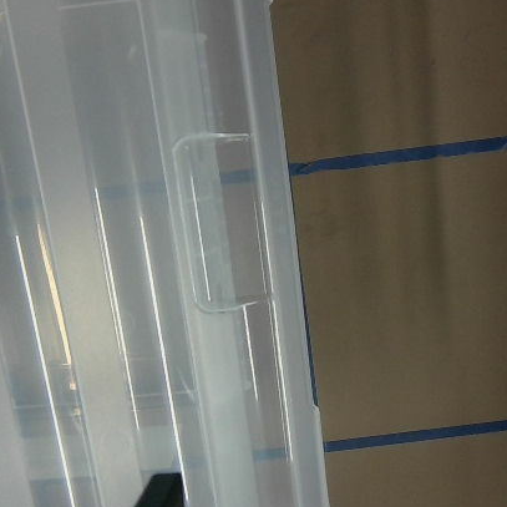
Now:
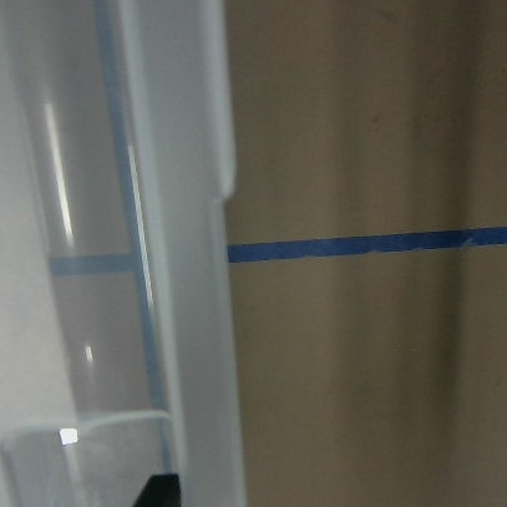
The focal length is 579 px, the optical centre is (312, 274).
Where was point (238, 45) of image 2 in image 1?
[341, 22]
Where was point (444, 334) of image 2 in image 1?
[495, 218]
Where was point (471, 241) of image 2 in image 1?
out of view
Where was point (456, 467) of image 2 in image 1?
out of view
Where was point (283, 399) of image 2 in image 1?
[380, 275]
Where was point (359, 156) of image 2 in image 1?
[423, 89]
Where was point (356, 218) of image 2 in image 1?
[425, 133]
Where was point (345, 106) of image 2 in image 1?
[412, 56]
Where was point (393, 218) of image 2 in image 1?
[450, 131]
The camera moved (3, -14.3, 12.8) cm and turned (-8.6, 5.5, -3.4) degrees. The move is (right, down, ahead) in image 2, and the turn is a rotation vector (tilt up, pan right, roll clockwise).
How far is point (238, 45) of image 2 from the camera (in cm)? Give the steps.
Match in image 1: (341, 22)
Lens distortion: small
Without the rotation = (341, 22) rotated by (8.6, -5.5, 3.4) degrees = (304, -88)
Disparity in y = -88 - 45 = -133 px
Pixels from centre = -88 - 274 = -362 px
Depth = (focal length * move down - pixels from centre * move ahead) / disparity = (579 * (-14.3) - (-362) * 12.8) / (-133) = (-8279.7 - (-4633.6)) / (-133) = -3646.1 / (-133) = 27.4 cm
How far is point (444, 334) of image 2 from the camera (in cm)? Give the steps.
Match in image 1: (495, 218)
Lens distortion: small
Without the rotation = (495, 218) rotated by (8.6, -5.5, 3.4) degrees = (445, 140)
Disparity in y = 140 - 334 = -194 px
Pixels from centre = 140 - 274 = -134 px
Depth = (focal length * move down - pixels from centre * move ahead) / disparity = (579 * (-14.3) - (-134) * 12.8) / (-194) = (-8279.7 - (-1715.2)) / (-194) = -6564.5 / (-194) = 33.8 cm
